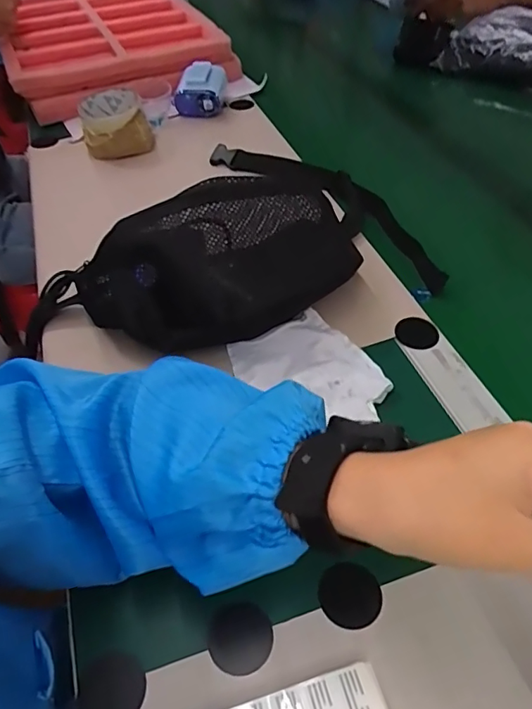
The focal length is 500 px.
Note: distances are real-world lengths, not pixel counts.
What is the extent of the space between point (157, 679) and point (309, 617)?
0.094 m

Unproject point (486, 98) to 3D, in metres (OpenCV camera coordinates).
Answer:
(0.376, -0.436, 0.847)

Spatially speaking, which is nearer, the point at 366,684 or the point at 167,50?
the point at 366,684

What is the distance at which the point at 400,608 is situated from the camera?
11.77 inches

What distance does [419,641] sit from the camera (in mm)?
287

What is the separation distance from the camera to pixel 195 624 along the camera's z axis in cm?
30.2

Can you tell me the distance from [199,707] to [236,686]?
0.87 inches

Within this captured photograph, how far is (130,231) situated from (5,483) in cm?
25.7

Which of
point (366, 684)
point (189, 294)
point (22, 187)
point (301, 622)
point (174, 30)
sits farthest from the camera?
point (22, 187)

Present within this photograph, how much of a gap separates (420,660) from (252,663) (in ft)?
0.310

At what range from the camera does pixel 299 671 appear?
286mm

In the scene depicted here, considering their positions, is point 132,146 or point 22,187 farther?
point 22,187

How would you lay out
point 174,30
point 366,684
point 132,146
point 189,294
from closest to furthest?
point 366,684
point 189,294
point 132,146
point 174,30

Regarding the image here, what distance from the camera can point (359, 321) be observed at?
1.542 ft

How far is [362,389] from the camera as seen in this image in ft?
1.322

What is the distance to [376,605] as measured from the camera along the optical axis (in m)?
0.303

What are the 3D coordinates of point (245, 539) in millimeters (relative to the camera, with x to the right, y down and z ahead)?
(-10, 93, 252)

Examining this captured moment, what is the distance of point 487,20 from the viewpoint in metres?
0.892

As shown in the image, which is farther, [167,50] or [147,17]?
[147,17]

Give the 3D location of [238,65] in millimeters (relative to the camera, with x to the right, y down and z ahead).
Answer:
(-49, -507, 867)

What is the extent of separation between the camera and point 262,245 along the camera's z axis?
0.475 m

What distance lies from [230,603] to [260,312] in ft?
0.686

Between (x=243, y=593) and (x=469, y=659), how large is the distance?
131 millimetres
